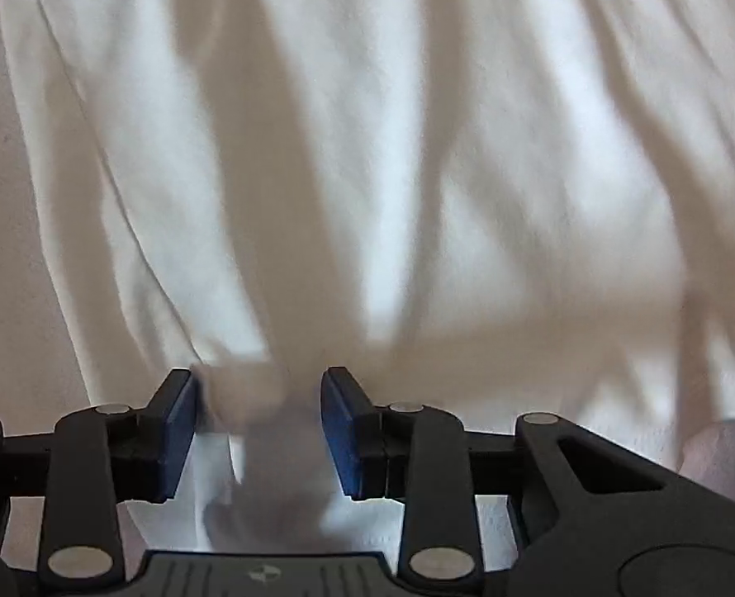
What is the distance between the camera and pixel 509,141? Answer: 18.7 cm
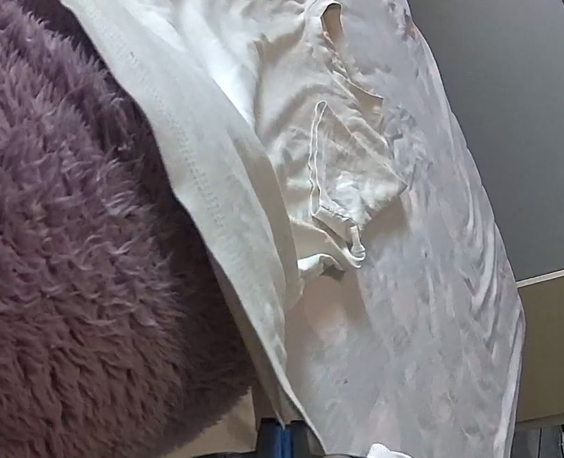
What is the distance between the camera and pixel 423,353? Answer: 63.8 cm
